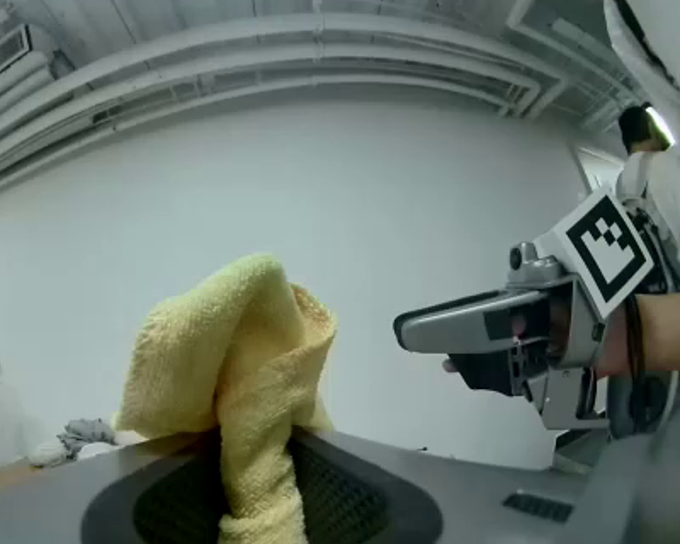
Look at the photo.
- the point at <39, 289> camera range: 34.3 in
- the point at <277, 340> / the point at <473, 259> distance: 62.5 in
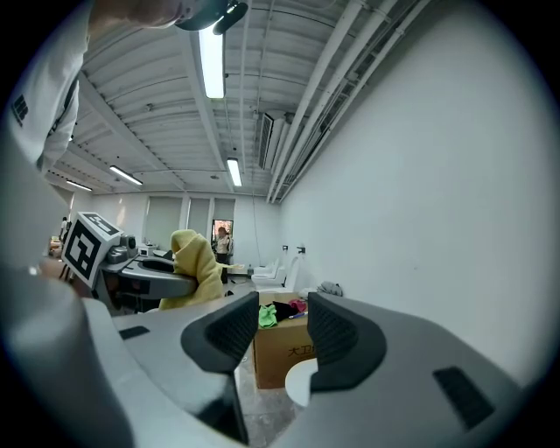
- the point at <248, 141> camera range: 82.9 in
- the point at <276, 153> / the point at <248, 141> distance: 23.0 in
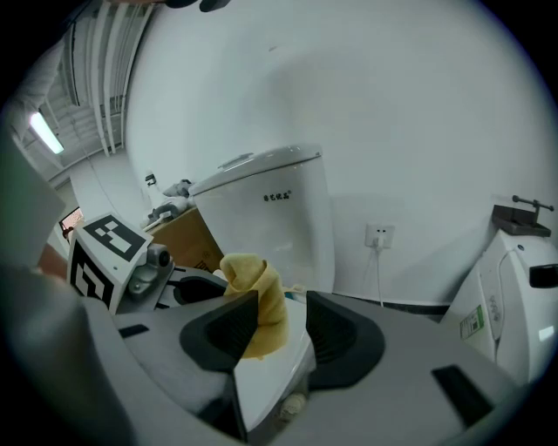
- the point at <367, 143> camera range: 10.1 in
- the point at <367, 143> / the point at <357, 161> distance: 2.1 in
